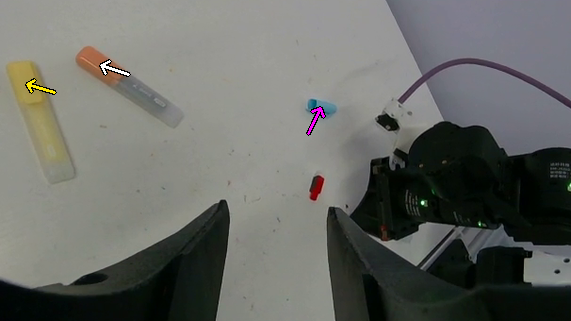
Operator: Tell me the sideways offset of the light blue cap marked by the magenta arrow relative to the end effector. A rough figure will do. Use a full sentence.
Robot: The left/right displacement of the light blue cap marked by the magenta arrow relative to the tool tip is 4 cm right.
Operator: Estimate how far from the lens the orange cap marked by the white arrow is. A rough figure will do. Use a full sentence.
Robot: The distance from the camera to the orange cap marked by the white arrow is 38 cm.
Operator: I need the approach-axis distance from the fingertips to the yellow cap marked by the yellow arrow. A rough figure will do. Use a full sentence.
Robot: Depth-wise, along the approach, the yellow cap marked by the yellow arrow lies in front of the fingers by 19 cm.
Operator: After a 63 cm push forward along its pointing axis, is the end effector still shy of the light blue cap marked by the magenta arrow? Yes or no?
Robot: No.
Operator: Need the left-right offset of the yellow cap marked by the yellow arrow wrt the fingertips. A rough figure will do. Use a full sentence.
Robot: The horizontal offset in the image from the tool tip to the yellow cap marked by the yellow arrow is 24 cm left.
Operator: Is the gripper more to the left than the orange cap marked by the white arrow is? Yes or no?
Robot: No.
